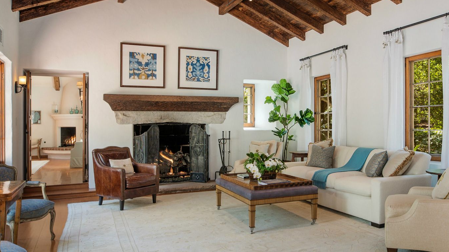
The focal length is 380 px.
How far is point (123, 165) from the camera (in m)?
5.953
